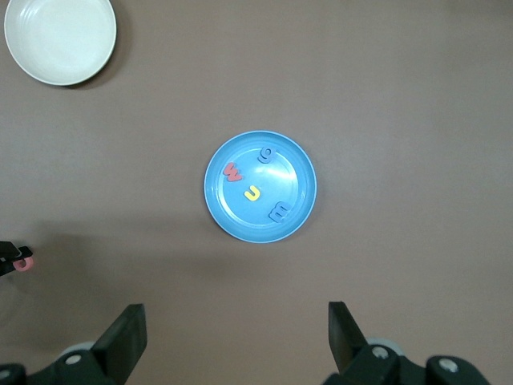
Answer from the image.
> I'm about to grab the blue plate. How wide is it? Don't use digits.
One hundred ninety-six millimetres
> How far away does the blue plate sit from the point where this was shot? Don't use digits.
Five hundred sixty-two millimetres
